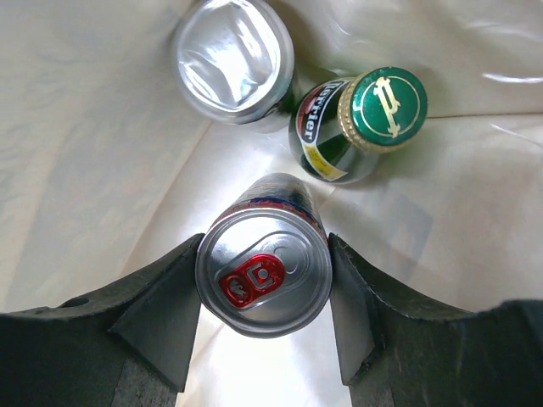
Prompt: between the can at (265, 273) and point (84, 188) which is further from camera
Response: Point (84, 188).

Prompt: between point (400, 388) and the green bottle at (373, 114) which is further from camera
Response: The green bottle at (373, 114).

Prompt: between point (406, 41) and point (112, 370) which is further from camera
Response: Point (406, 41).

